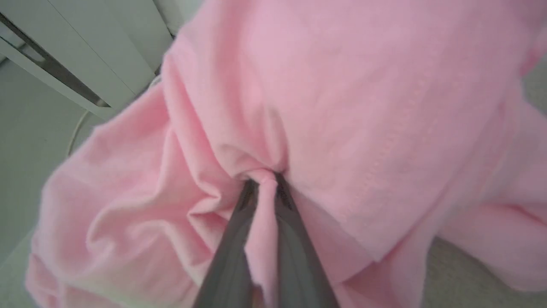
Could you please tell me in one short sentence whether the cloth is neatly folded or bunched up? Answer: The cloth is bunched up and wrinkled.
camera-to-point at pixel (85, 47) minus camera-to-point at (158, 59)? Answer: Approximately -216 mm
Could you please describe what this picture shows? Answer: A dark two-fingered gripper is pinching a piece of soft pink fabric, with a greyish surface and a pale structure behind it.
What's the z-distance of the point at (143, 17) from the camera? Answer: Approximately 599 mm
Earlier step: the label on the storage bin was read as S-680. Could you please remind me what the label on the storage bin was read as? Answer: It was S-680.
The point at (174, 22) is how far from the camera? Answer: Approximately 703 mm
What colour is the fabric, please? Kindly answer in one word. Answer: Pink
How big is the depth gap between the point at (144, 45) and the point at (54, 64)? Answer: Approximately 171 mm
